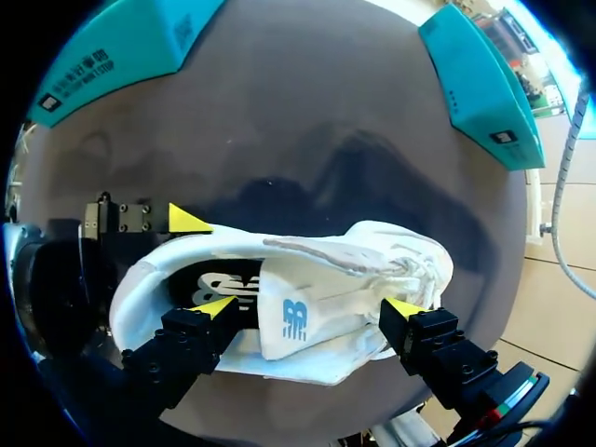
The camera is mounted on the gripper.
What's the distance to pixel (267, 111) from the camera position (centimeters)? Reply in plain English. From the viewpoint of this photo, pixel (267, 111) is 16.6 cm away.
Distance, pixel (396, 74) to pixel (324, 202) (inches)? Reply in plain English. The vector from pixel (396, 74) to pixel (324, 202) has a length of 9.2 in.
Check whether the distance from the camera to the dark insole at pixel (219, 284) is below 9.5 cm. no
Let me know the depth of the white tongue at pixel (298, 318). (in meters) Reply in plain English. The camera sees the white tongue at pixel (298, 318) at a depth of 0.095 m.
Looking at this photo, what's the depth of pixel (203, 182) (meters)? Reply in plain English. Measured from the camera, pixel (203, 182) is 0.157 m away.
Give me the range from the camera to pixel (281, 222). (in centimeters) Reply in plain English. In this image, the depth of pixel (281, 222) is roughly 17.8 cm.
